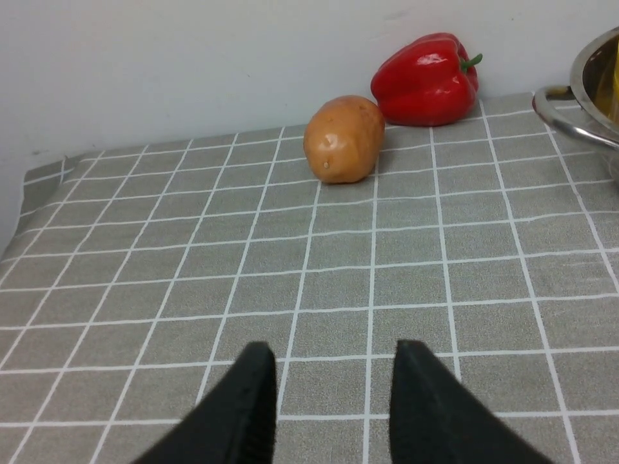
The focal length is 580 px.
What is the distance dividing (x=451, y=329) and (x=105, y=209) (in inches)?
12.63

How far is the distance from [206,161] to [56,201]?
13.9 centimetres

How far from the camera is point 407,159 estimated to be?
485mm

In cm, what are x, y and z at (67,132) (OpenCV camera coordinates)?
(-24.8, -10.2, 60.7)

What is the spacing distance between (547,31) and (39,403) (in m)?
0.492

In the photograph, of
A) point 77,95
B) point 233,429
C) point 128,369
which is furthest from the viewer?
point 77,95

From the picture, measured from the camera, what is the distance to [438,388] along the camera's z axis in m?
0.093

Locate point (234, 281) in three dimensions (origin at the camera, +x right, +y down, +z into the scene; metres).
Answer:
(-0.051, 0.034, 0.397)

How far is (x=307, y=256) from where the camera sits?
0.405m

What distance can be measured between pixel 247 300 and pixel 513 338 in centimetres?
16.6

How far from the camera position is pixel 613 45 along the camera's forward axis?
443 mm

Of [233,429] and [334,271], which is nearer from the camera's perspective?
[233,429]

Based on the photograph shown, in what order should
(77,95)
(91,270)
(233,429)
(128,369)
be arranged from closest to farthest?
(233,429) → (128,369) → (91,270) → (77,95)

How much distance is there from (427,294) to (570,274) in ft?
0.282

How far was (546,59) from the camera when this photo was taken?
1.738ft

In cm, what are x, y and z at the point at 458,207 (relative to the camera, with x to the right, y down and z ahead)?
(10.8, -1.8, 42.1)

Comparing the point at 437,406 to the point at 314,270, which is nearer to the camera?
the point at 437,406

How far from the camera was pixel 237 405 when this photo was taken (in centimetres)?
8.8

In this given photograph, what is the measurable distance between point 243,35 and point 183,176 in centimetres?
13.9

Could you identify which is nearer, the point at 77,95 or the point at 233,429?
the point at 233,429

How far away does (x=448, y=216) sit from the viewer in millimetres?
414

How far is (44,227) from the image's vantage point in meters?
0.503

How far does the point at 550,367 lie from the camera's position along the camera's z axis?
29.8 cm
